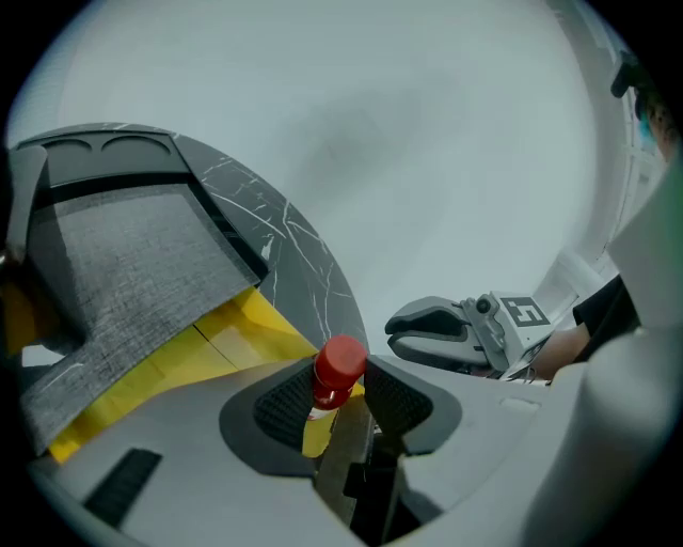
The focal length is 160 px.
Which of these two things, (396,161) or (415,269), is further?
(415,269)

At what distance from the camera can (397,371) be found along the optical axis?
79 millimetres

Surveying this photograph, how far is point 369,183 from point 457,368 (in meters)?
0.550

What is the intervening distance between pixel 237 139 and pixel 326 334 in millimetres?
620

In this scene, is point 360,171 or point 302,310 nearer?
point 302,310

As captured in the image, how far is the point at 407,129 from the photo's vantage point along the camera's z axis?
40.1cm

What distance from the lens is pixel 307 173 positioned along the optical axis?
1.531 feet

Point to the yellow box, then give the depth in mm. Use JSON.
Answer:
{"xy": [229, 343], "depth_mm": 130}

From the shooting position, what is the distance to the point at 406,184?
50.6 centimetres

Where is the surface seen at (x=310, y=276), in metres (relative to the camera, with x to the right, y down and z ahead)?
(-0.062, 0.004, 0.305)

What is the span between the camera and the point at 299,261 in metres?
0.309

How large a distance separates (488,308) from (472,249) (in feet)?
1.732

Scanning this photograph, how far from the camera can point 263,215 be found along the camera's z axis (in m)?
0.312

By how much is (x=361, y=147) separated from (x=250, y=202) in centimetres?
38.3

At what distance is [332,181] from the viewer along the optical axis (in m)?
0.485

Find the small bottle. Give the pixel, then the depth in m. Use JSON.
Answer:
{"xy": [339, 369], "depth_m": 0.096}

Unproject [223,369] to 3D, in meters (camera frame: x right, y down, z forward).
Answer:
(-0.105, 0.085, 0.112)

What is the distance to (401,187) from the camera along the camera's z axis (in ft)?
1.672

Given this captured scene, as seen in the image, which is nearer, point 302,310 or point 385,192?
point 302,310
